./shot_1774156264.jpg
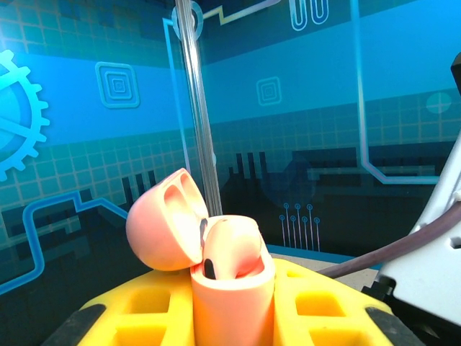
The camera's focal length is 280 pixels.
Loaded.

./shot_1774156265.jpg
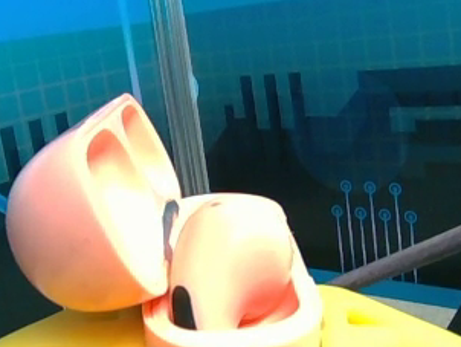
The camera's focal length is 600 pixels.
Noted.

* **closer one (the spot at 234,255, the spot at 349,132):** The spot at 234,255
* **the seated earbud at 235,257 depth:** 7 cm
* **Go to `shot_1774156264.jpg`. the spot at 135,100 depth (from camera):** 77 cm
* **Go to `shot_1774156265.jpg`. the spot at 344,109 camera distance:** 84 cm
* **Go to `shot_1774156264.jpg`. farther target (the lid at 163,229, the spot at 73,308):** The spot at 73,308
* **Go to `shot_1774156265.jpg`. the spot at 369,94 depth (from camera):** 81 cm
